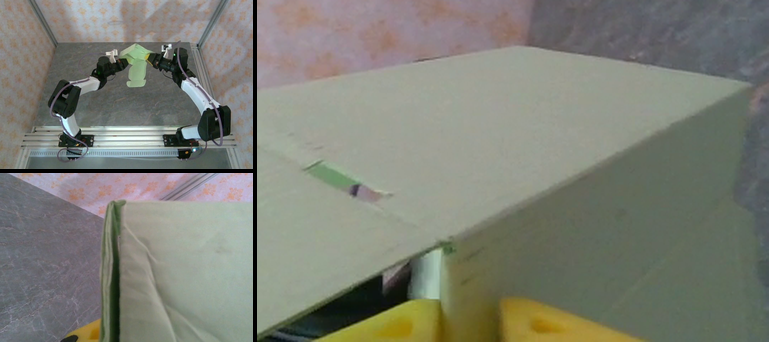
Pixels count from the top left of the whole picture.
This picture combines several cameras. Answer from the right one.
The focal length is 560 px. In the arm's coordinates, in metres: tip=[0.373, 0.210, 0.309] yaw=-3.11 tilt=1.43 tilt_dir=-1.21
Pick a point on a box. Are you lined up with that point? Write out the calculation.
Box: pixel (478, 132)
Spot straight below the gripper: (471, 321)
Offset right in the image ≈ -0.004 m
Offset up in the image ≈ 0.046 m
Image right, in the arm's axes = (cos(yaw), sin(yaw)) = (cos(-3.11), sin(-3.11)) = (-1.000, -0.032)
Image up, in the arm's axes = (-sin(yaw), cos(yaw)) = (0.032, -1.000)
Move = offset right × image right + offset up × image up = -0.004 × (-1.000, -0.032) + 0.046 × (0.032, -1.000) = (0.005, -0.046) m
Target = tip + move = (0.373, 0.210) + (0.005, -0.046) = (0.378, 0.164) m
Length of the move = √(0.005² + (-0.046)²) = 0.046 m
Lined up (within 0.02 m)? 0.046 ≥ 0.02, so no
